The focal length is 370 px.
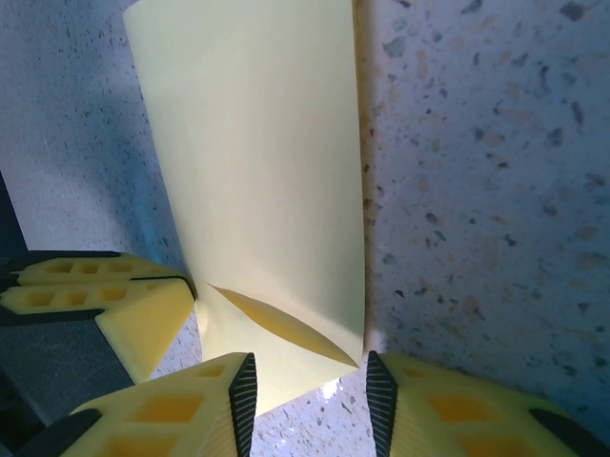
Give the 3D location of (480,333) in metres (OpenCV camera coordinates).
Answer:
(0.035, 0.020, 0.074)

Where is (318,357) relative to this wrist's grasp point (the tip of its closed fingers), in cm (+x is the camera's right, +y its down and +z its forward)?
(0.2, 0.3, 2.0)

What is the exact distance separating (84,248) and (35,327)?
20.2 centimetres

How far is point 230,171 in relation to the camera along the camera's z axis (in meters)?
0.118

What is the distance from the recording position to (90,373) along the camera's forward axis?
0.130m

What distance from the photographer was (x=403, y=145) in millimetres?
73

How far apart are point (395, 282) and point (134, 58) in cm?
13.0

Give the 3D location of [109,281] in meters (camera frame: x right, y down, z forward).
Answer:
(-0.080, 0.020, 0.150)

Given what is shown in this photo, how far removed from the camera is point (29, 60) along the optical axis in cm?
25.1

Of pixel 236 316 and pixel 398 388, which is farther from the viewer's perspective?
pixel 236 316

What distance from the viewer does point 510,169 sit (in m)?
0.061

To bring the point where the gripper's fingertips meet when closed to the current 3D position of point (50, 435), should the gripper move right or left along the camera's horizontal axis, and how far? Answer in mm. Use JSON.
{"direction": "left", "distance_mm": 40}

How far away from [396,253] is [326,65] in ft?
0.144

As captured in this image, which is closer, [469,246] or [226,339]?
[469,246]

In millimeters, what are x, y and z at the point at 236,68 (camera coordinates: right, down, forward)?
(-19, -45, 102)

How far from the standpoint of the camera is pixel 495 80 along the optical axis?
5.9cm

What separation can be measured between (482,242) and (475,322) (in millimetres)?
17

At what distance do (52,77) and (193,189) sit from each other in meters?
0.163

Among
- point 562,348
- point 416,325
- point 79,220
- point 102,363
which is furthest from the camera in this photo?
point 79,220

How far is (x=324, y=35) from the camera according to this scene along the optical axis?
7.9 cm

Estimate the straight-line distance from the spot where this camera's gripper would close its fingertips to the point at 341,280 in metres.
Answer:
0.024

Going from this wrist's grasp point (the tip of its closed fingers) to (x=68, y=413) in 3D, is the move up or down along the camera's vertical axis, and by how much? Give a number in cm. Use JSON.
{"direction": "down", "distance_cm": 3.0}

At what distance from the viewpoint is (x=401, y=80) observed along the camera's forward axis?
7.0 cm

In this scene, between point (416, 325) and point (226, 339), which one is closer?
point (416, 325)

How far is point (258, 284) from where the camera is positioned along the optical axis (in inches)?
4.95

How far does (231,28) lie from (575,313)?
3.97 inches

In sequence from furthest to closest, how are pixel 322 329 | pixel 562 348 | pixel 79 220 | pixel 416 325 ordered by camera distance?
pixel 79 220 → pixel 322 329 → pixel 416 325 → pixel 562 348
